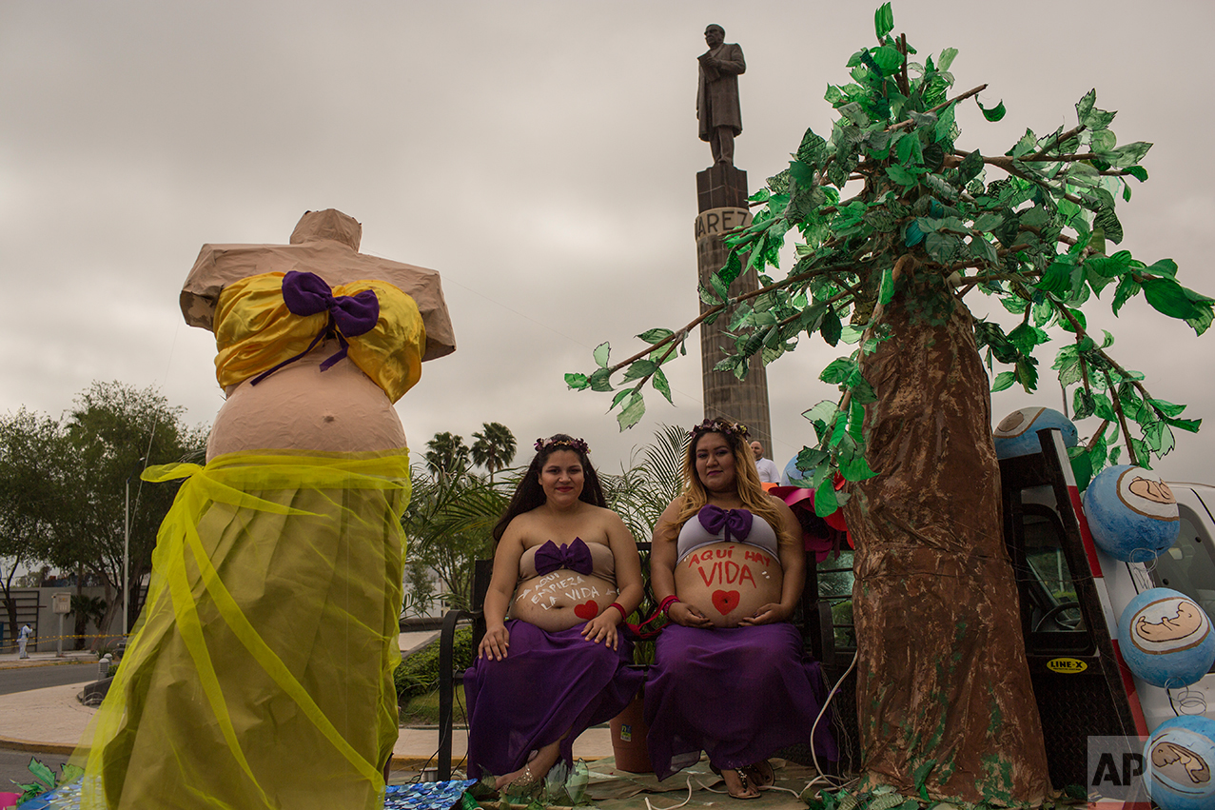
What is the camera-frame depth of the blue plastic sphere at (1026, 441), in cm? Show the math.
Opposite edges: (993, 441), (1075, 426)
Real size parallel to the image plane ≈ 31.0 cm
Size in the image = √((1075 − 993)² + (441 − 426)²) = 83 px
Focal length ≈ 790 px
Depth = focal length × real size / size in the image = 790 × 31.0 / 83 = 295.1 cm
